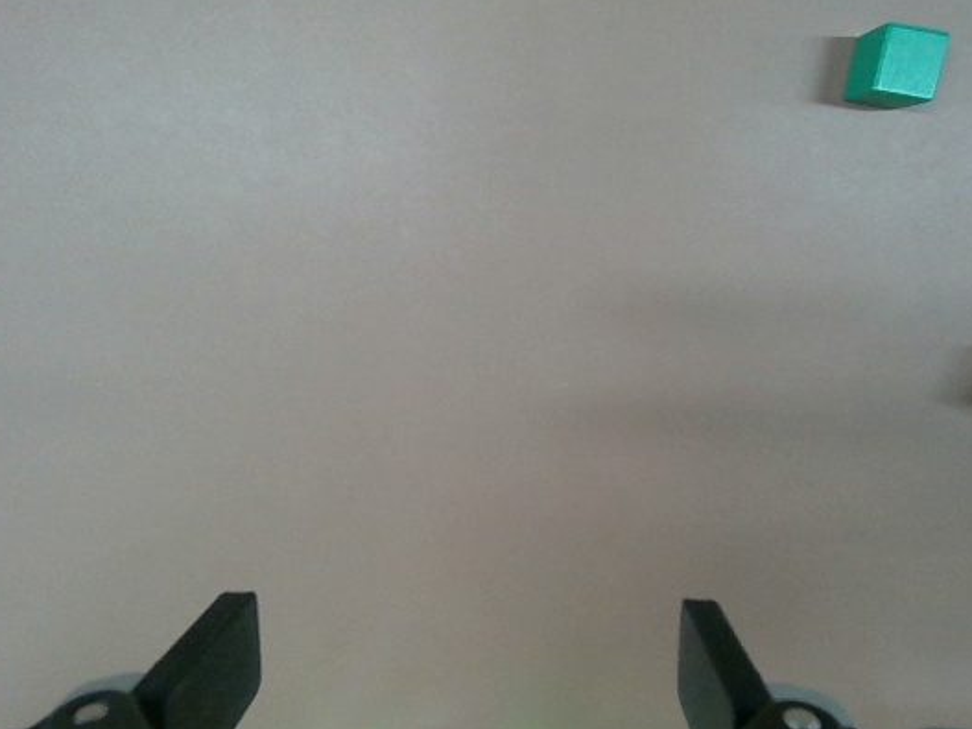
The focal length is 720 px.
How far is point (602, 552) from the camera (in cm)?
67.8
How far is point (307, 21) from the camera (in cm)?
57.1
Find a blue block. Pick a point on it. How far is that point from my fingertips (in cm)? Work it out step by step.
Where the fingertips would meet: pixel (469, 643), depth ≈ 16.4 cm
Blue block: pixel (897, 65), depth ≈ 53.7 cm
Forward = object depth - fingertip depth = 53.7 - 16.4 = 37.3 cm
Right of the fingertips ≈ 30.1 cm
Down from the fingertips ≈ -29.6 cm
Straight-line distance = sqrt(forward^2 + right^2 + down^2) = sqrt(37.3^2 + 30.1^2 + (-29.6)^2) = 56.3 cm
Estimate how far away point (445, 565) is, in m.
0.680
